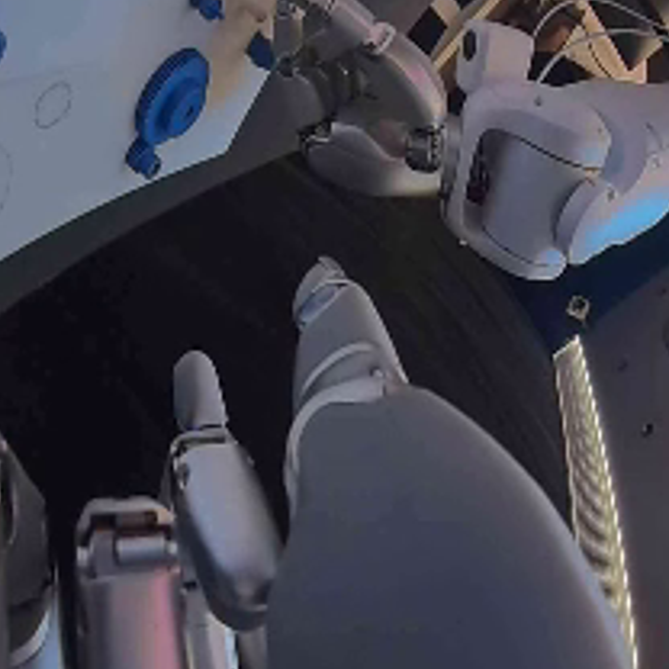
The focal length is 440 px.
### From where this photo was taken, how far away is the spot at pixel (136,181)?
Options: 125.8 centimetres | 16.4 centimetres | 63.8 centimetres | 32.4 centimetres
32.4 centimetres

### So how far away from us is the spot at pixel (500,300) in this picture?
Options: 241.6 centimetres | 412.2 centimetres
241.6 centimetres

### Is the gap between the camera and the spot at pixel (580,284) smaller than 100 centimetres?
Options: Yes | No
No

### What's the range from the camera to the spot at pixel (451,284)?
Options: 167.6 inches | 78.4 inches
78.4 inches

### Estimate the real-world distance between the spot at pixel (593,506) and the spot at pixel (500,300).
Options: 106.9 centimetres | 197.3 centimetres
106.9 centimetres

